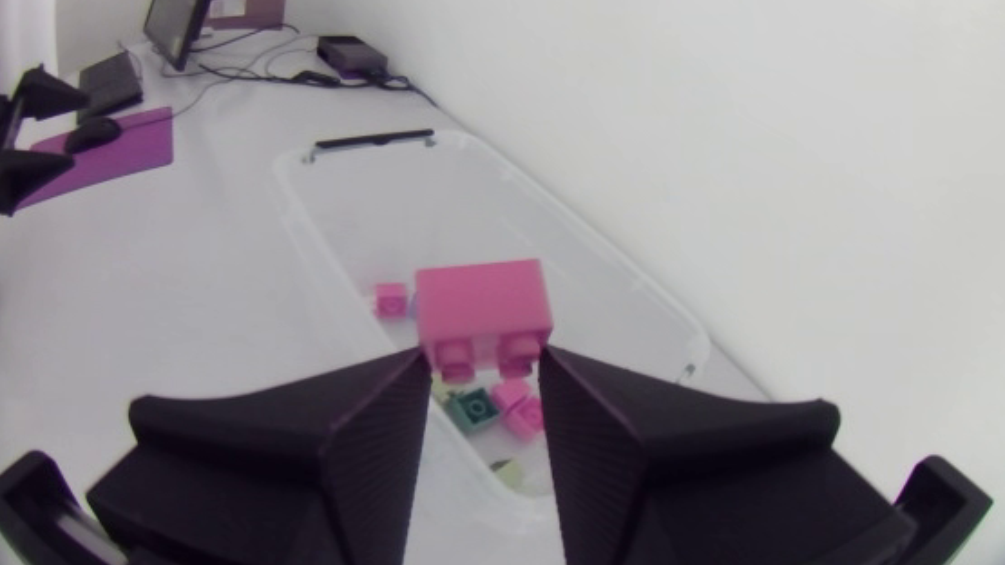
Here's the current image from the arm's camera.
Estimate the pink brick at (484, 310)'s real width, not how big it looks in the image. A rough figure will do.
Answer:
3 centimetres
